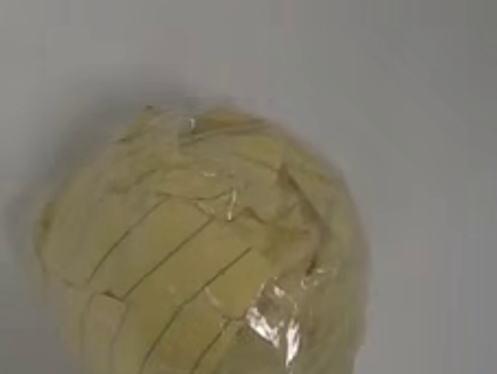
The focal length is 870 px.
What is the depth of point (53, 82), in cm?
20.8
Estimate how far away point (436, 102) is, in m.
0.22
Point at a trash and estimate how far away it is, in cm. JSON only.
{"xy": [205, 267], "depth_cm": 14.7}
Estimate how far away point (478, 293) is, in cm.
21.6
